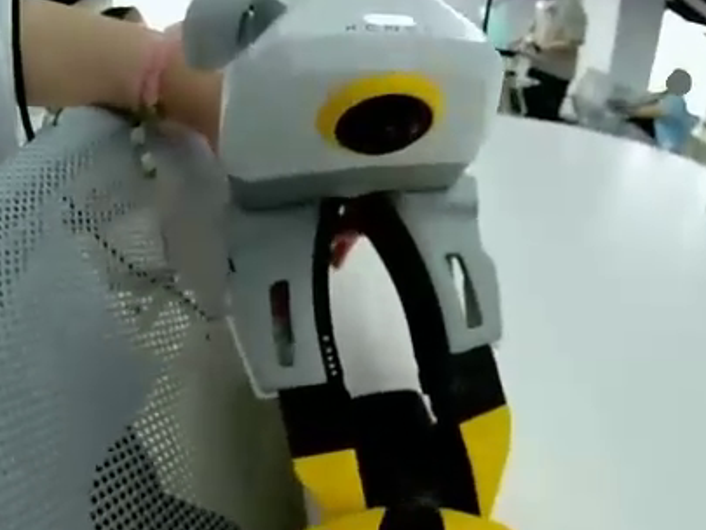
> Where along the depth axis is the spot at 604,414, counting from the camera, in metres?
0.147 m.
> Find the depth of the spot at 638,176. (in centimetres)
47.4 cm.
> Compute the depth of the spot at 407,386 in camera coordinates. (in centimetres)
17.3 cm.
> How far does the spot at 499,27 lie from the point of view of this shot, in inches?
64.3 in.
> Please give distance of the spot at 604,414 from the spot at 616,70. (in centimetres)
370.8 cm.
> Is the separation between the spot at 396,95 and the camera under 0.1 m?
Yes.
